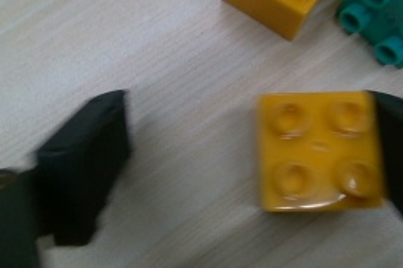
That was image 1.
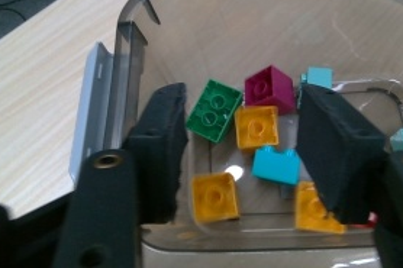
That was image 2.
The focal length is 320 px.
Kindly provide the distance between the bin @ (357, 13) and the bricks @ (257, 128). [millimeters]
roughly 112 millimetres

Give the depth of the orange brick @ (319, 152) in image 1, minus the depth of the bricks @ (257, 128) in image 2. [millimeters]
-168 millimetres

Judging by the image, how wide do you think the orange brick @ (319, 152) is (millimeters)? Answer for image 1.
roughly 30 millimetres

